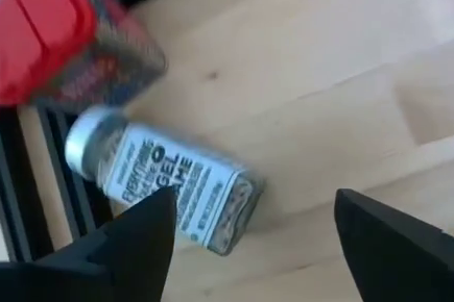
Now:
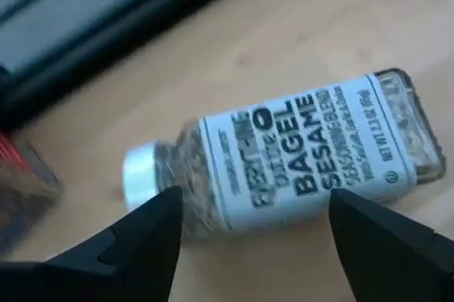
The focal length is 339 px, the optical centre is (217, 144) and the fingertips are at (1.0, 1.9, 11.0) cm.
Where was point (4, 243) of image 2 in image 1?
[123, 97]
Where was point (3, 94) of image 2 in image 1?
out of view
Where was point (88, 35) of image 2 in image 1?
out of view
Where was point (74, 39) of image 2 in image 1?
out of view
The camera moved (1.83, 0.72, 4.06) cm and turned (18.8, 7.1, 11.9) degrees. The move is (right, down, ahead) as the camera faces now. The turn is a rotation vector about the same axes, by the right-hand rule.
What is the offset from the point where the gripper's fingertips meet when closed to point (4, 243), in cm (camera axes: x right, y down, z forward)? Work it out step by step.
Match in image 1: (123, 97)
Lens distortion: small
Without the rotation = (123, 97) rotated by (-18.8, -7.1, -11.9) degrees = (77, 236)
Disparity in x = 77 - 4 = 73 px
Pixels from centre = 77 - 217 = -140 px
Depth = (focal length * move right - pixels from centre * move ahead) / disparity = (339 * 1.83 - (-140) * 4.06) / 73 = (620.37 - (-568.4)) / 73 = 1188.77 / 73 = 16.3 cm
Right of the camera = (x - centre x) * depth / focal length = (4 - 217) * 16.3 / 339 = -10.2 cm
Down from the camera = (y - centre y) * depth / focal length = (243 - 144) * 16.3 / 339 = 4.8 cm
Offset = (right, down, depth) - fingertips = (-10.2, 4.8, 16.3) - (1.0, 1.9, 11.0) = (-11.2, 2.9, 5.3) cm
Between the fingers? no
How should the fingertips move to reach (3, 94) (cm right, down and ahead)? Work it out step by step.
Match in image 1: out of view, so can't triangulate
Depth by eye ~ 17.9 cm
Right of the camera = (x - centre x) * depth / focal length = (3 - 217) * 17.9 / 339 = -11.3 cm
Down from the camera = (y - centre y) * depth / focal length = (94 - 144) * 17.9 / 339 = -2.6 cm
Offset = (right, down, depth) - fingertips = (-11.3, -2.6, 17.9) - (1.0, 1.9, 11.0) = (-12.3, -4.5, 6.9) cm
Between the fingers? no
